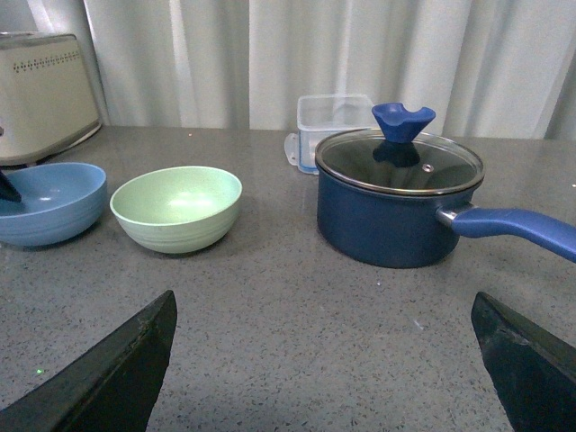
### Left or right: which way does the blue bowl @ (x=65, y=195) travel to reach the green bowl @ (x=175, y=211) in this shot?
Right.

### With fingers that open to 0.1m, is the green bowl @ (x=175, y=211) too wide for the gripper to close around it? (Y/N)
Y.

